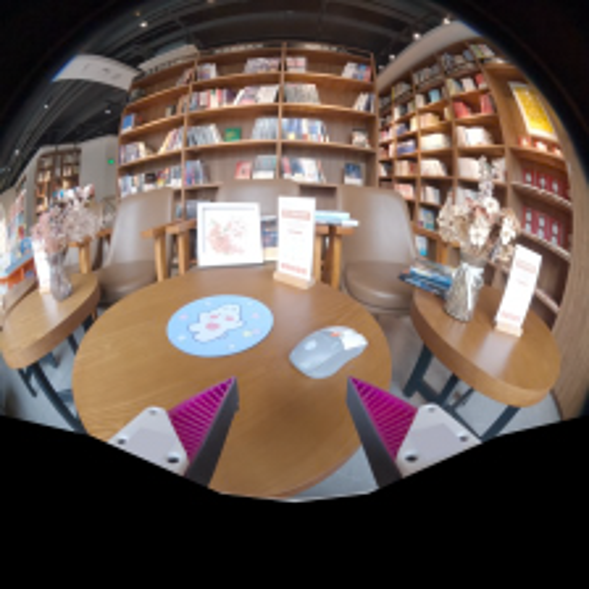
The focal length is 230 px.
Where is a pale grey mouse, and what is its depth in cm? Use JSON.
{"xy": [322, 353], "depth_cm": 31.2}
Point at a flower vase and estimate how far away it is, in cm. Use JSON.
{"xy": [461, 298], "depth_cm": 42.3}
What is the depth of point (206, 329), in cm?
38.3
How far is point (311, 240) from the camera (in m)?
0.520
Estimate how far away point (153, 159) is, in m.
1.645
